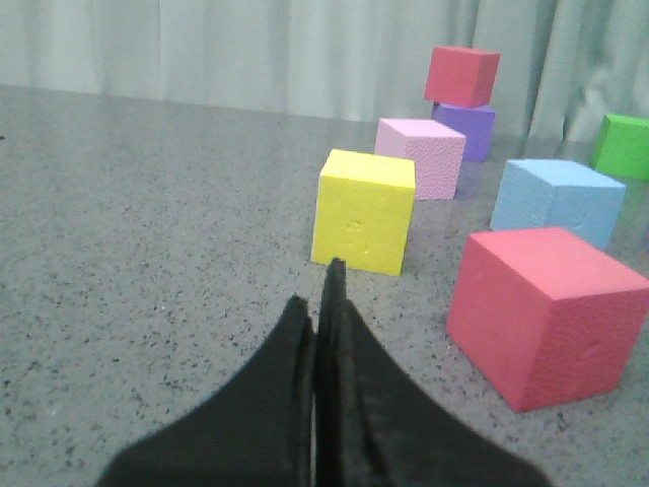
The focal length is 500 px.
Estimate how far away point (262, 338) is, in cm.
25.3
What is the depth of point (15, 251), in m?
0.307
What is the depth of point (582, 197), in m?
0.351
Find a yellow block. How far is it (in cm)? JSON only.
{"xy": [366, 190], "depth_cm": 30.6}
